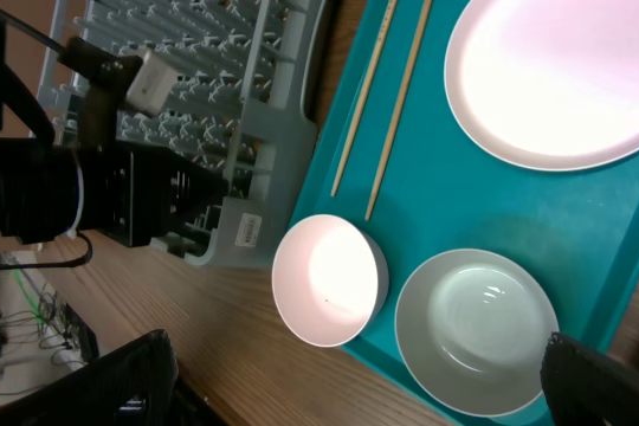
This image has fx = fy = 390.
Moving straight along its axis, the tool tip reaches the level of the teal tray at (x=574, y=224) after 19.4 centimetres.
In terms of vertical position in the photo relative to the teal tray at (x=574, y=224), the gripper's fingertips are further down.
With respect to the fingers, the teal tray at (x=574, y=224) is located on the right.
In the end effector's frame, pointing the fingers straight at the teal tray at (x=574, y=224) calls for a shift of 16.8 centimetres right and 6.1 centimetres down.
